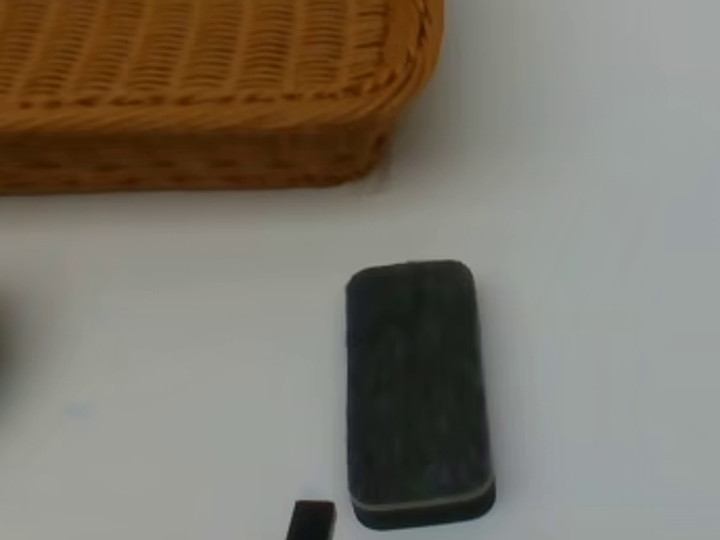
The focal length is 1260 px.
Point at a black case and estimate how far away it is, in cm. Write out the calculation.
Location: (419, 459)
Edge pixels: (347, 401), (483, 387)
Size in pixels = √((483 − 347)² + (401 − 387)²) = 137 px
Physical size ≈ 4.8 cm
Depth = focal length × physical size / size in pixels = 1260 × 4.8 / 137 = 44.1 cm
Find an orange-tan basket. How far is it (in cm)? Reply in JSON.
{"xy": [183, 24], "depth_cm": 62.2}
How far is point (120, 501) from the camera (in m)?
0.439
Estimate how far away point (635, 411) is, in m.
0.456
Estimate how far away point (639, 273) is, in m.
0.502
